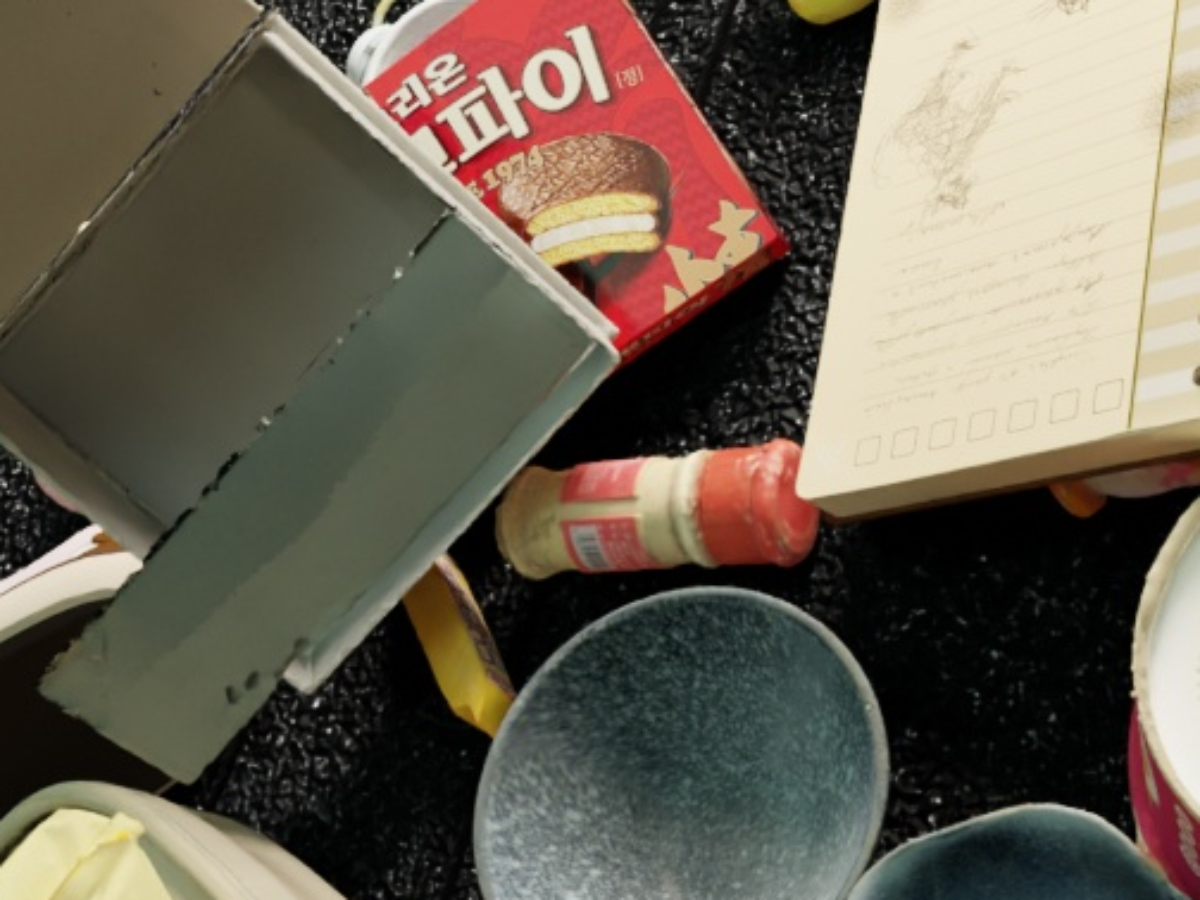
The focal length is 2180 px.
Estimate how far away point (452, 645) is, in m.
0.772
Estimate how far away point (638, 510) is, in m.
0.722
